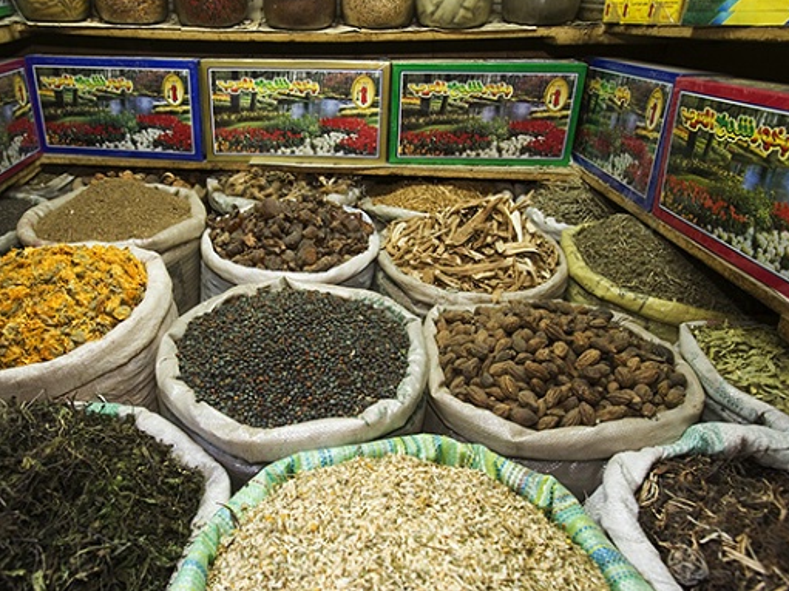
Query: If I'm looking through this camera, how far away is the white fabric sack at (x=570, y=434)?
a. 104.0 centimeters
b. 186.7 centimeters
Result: a. 104.0 centimeters
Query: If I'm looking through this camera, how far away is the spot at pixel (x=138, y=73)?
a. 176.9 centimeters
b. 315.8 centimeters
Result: a. 176.9 centimeters
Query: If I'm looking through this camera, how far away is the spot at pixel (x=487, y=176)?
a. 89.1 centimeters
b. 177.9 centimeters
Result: b. 177.9 centimeters
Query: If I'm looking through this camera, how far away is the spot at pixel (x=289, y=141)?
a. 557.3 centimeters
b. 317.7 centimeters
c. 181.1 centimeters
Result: c. 181.1 centimeters
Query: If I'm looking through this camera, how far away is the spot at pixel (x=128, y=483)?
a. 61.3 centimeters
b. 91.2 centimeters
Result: b. 91.2 centimeters
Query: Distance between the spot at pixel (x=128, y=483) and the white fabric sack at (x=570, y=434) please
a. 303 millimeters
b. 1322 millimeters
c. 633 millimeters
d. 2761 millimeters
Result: c. 633 millimeters
